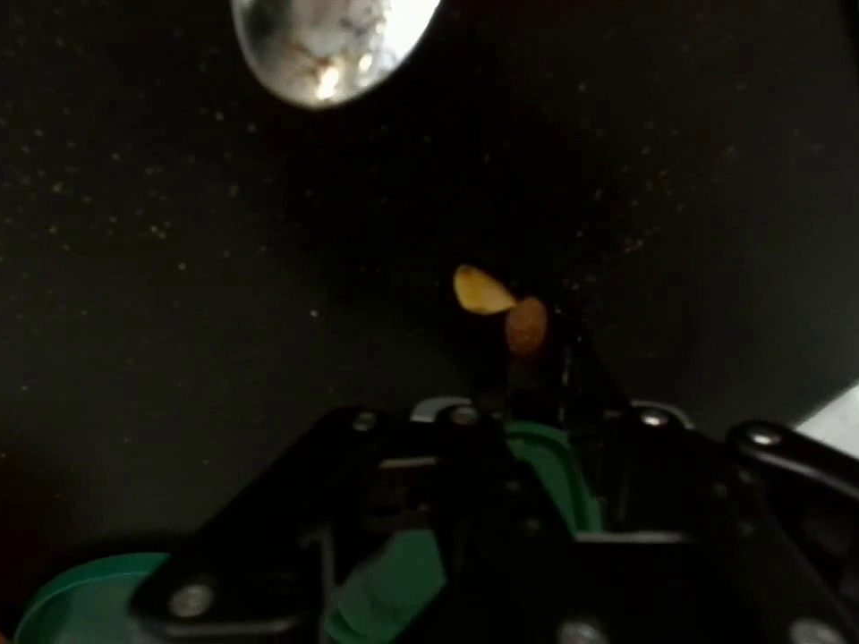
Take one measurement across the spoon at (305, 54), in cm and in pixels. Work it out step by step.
Real size ≈ 2.7 cm
Edge pixels: (243, 54), (409, 54)
Size in the image = 409 - 243 = 166 px
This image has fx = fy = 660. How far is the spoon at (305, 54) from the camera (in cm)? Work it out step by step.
Depth = focal length * real size / size in the image = 660 * 2.7 / 166 = 10.7 cm
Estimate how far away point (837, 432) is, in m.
0.19
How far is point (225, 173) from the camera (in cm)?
13.3
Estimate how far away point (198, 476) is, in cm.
17.8
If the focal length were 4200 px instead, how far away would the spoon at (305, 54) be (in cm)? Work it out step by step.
Depth = focal length * real size / size in the image = 4200 * 2.7 / 166 = 68.3 cm
